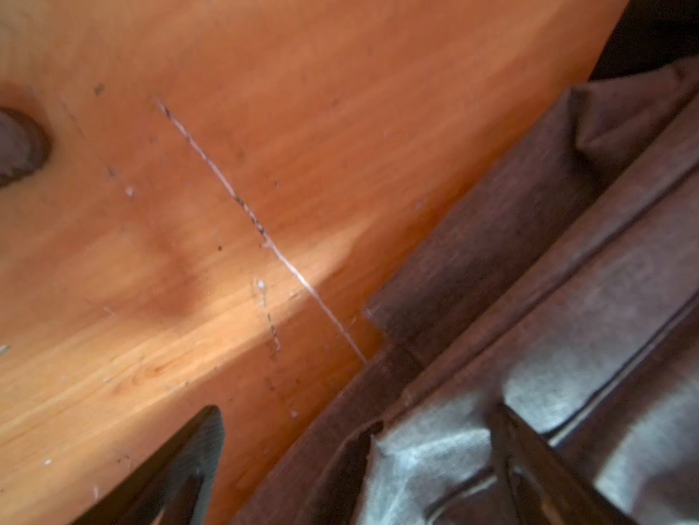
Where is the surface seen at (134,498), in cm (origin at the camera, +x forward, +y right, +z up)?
(6.2, -4.4, -4.5)

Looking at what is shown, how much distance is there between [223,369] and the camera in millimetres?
126

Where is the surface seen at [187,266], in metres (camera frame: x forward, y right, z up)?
(0.111, -0.061, -0.001)

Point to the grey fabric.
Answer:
(427, 453)

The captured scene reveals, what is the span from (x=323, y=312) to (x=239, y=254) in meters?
0.041

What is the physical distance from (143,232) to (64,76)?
0.157ft

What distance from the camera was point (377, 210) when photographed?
0.118m

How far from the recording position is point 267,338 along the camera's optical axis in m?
0.125

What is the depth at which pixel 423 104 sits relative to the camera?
0.109 metres

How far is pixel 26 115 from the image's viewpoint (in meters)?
0.090

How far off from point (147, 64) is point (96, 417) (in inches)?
4.99

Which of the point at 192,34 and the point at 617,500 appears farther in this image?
the point at 617,500

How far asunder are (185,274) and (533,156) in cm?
14.1

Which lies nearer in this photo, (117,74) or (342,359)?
(117,74)

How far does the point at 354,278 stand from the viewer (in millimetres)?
124

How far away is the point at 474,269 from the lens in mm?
122

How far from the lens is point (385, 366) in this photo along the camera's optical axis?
13.3 cm

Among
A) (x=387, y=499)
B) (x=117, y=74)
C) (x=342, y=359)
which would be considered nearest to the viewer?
(x=117, y=74)
